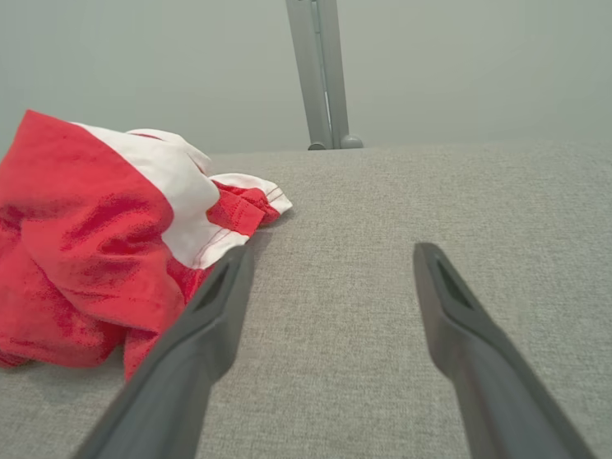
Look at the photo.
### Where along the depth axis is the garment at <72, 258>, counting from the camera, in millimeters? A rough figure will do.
177 mm

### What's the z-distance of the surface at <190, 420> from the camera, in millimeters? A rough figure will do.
71 mm

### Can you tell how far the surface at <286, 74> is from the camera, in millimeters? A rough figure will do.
659 mm

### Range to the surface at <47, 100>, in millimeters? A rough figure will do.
777 mm

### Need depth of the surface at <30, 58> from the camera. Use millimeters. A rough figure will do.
726 mm

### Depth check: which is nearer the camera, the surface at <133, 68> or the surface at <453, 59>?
The surface at <453, 59>

